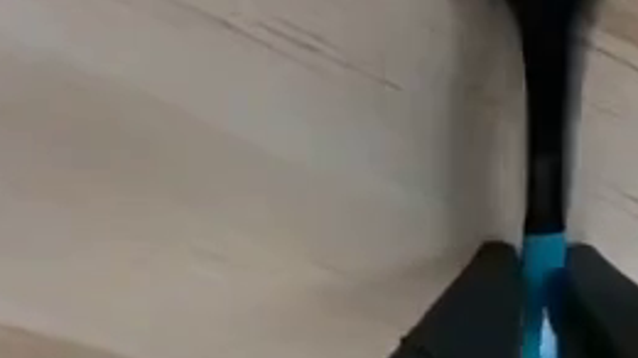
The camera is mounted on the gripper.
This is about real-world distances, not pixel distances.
Prompt: how far the spot at pixel <136, 38> from the spot at pixel <293, 52>
Answer in a sentence.
Response: They're about 1.8 centimetres apart.

Prompt: What's the depth to the spot at pixel <293, 52>? Tell me briefly.
Response: Roughly 9.2 centimetres.

Prompt: Which has more distance from the camera: the spot at pixel <219, 285> or the spot at pixel <344, 62>? Answer in a sentence.
Response: The spot at pixel <219, 285> is more distant.

Prompt: camera to the spot at pixel <172, 319> longer than camera to the spot at pixel <599, 155>?
Response: yep

